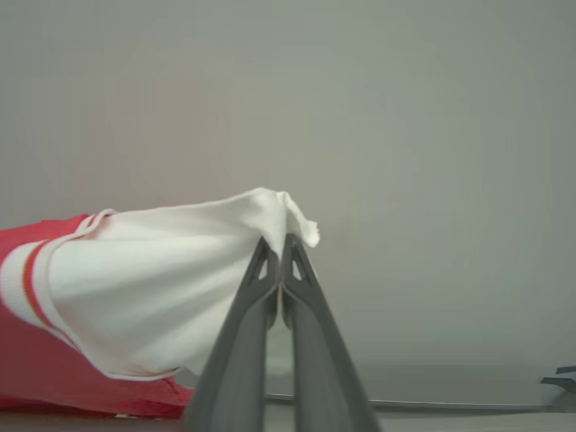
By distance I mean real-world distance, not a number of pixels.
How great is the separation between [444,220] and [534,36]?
0.184 meters

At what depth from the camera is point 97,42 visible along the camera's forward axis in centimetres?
26.6

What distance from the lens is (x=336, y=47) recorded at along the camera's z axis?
26.8 cm

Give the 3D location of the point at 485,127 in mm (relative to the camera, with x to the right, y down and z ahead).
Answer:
(176, -79, 269)

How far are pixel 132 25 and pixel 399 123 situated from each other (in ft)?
0.865

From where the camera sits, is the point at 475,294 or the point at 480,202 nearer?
the point at 480,202

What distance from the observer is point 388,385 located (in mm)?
451

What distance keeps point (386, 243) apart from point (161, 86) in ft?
0.819

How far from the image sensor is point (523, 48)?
0.850 feet

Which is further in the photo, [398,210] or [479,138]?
[479,138]

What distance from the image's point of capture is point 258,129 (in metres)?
0.276

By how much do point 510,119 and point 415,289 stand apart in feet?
0.569

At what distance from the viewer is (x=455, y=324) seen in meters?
0.314

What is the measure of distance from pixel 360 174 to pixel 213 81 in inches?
6.38

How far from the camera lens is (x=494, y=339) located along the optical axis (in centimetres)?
33.1

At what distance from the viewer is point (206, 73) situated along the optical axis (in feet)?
0.894

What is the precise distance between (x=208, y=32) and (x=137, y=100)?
0.302 ft

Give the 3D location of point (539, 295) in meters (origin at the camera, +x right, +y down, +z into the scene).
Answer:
(0.224, 0.071, 0.269)

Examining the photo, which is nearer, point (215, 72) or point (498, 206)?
point (498, 206)

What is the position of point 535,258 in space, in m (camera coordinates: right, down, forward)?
(0.202, 0.035, 0.247)

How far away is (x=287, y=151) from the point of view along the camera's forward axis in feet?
0.893
